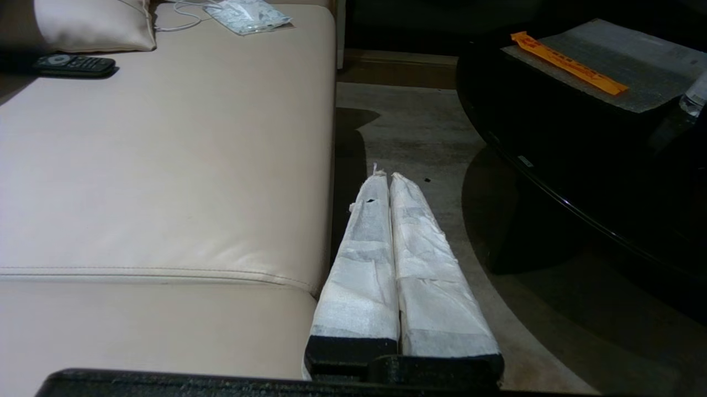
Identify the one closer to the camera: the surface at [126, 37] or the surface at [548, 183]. surface at [548, 183]
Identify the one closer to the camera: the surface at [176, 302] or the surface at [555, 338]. surface at [176, 302]
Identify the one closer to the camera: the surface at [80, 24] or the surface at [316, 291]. surface at [316, 291]
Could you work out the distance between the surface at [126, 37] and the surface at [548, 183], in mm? 731
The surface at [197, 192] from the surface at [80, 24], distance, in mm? 434
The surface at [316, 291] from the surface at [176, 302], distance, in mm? 135
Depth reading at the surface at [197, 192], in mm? 429
